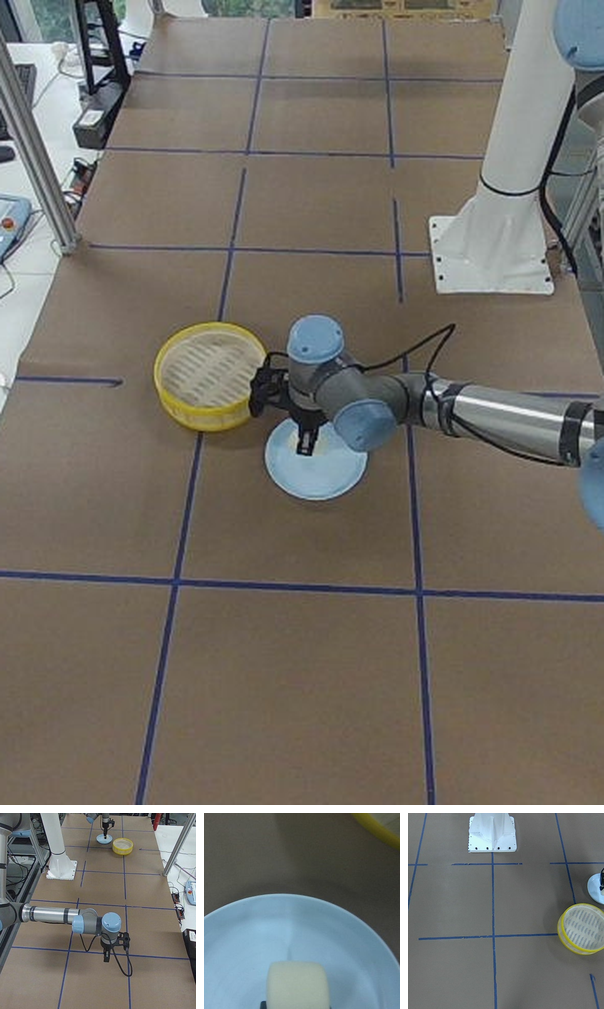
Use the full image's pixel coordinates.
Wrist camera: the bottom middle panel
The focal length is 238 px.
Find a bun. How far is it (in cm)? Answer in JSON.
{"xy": [297, 985], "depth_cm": 11.5}
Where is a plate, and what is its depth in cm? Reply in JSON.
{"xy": [216, 968], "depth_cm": 17.2}
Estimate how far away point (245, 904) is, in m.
0.16
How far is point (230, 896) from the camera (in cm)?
17.9
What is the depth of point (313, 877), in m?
0.18
